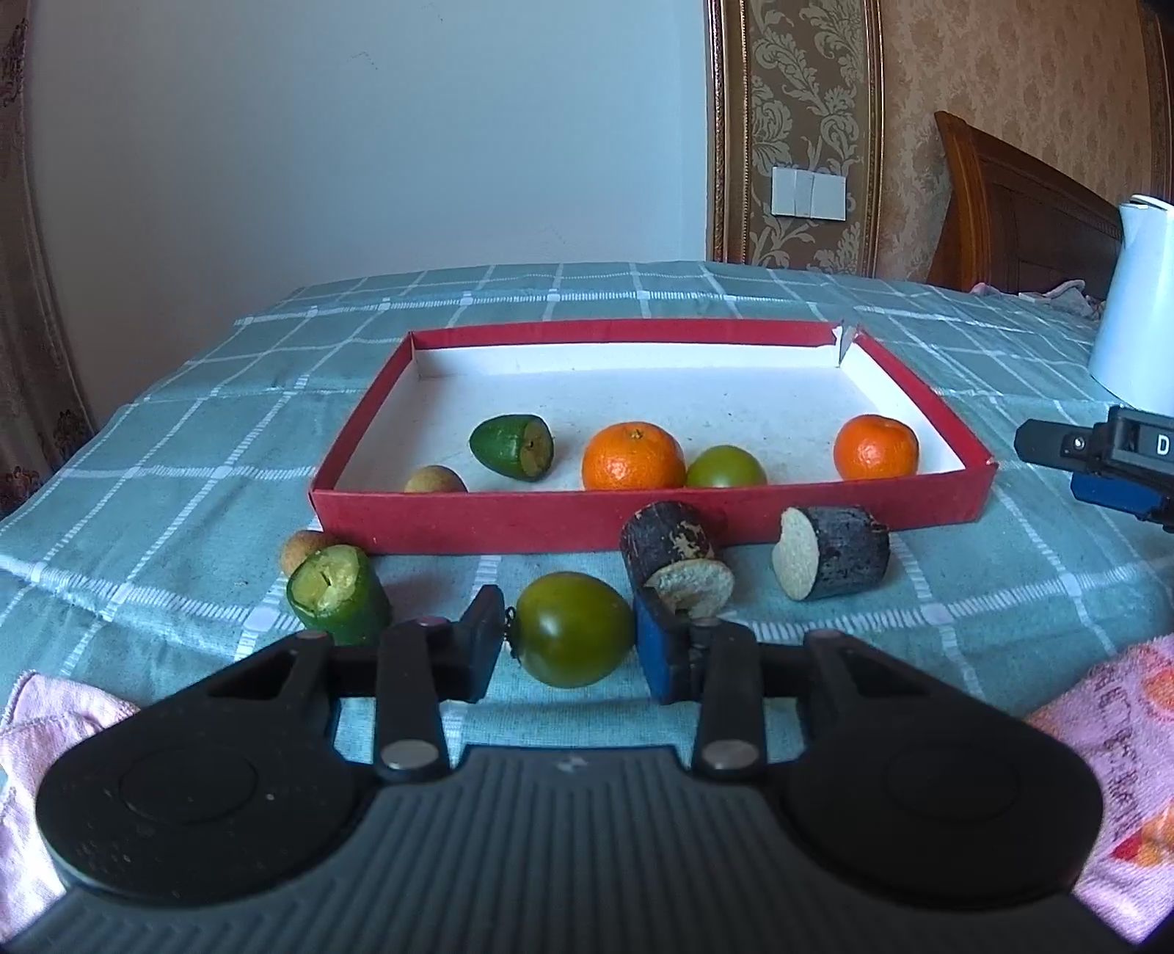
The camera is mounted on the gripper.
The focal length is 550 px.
1. Would the round green tomato near (x=572, y=630) go between two walls 2 cm apart?
no
2. What depth would a depth sensor at the camera report for the small pale fruit near (x=434, y=478)? Round it.
around 22 cm
3. What is the Euclidean distance between the round green tomato near (x=572, y=630) and the small pale fruit near (x=434, y=478)? Round it.
around 11 cm
